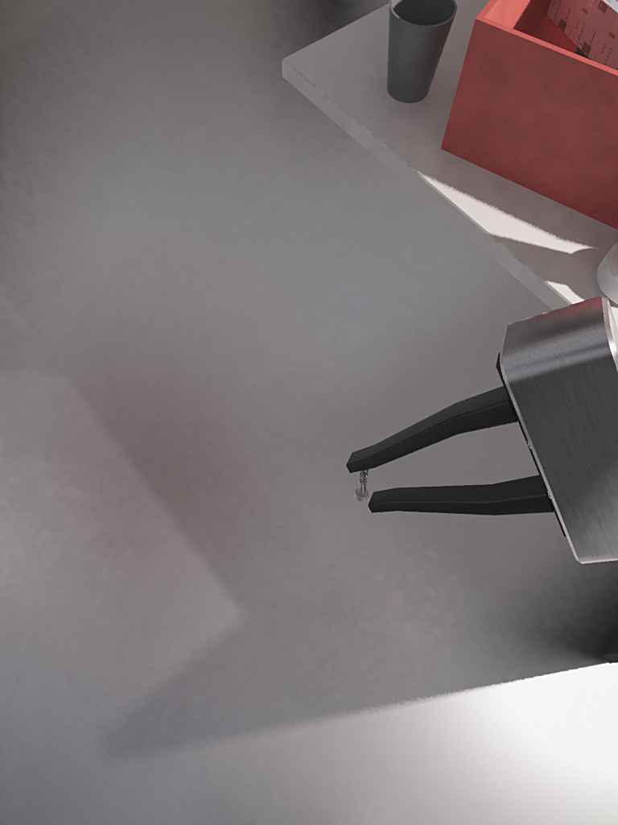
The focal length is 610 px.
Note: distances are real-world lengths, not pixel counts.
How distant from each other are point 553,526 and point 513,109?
85.7cm

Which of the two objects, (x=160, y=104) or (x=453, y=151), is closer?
(x=453, y=151)

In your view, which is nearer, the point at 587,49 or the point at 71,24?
the point at 587,49

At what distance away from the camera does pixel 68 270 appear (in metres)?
1.508

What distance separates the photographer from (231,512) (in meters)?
1.262

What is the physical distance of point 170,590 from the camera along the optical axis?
119.4 centimetres

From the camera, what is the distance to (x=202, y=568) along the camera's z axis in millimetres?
1214

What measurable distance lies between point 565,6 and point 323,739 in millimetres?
1186

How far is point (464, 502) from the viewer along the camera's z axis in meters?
0.371

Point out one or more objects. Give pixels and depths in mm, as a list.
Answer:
- bolt (362, 491): 402 mm

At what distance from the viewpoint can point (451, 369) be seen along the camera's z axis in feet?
4.633

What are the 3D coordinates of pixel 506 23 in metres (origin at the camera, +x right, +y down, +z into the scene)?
(0.239, -0.470, 0.736)

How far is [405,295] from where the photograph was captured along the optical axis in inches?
58.89

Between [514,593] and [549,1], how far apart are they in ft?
3.307

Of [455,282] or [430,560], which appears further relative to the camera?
[455,282]

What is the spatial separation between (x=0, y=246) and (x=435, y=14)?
3.970 ft

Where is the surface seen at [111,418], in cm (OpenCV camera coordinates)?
(-43.7, 1.3, 134.4)

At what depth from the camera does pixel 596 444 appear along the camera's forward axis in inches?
11.80
